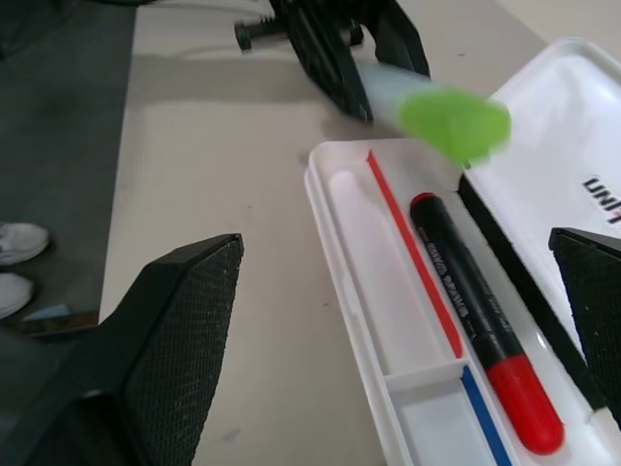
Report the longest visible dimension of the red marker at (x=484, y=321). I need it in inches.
about 5.2 in
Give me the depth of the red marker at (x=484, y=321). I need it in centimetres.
about 19.8 cm
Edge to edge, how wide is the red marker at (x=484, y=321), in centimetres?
about 1.8 cm
